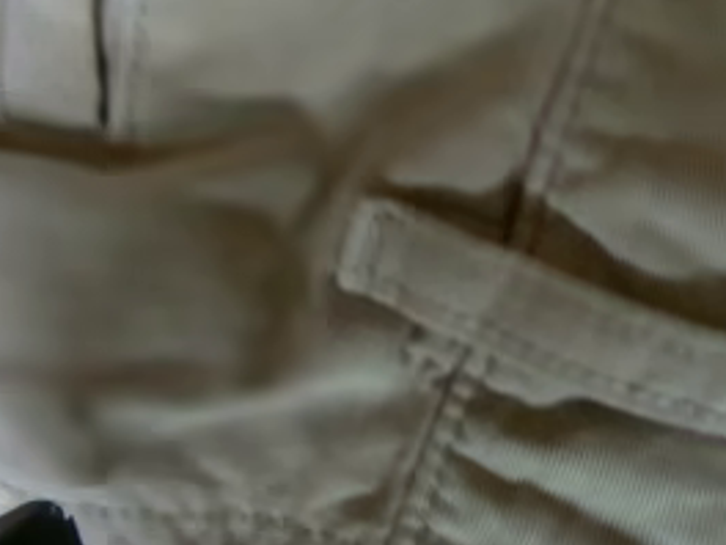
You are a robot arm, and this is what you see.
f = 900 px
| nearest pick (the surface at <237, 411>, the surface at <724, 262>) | surface at <724, 262> |
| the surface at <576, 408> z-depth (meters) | 0.095 |
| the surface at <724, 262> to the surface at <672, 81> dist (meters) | 0.019 |
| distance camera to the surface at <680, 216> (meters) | 0.085 |
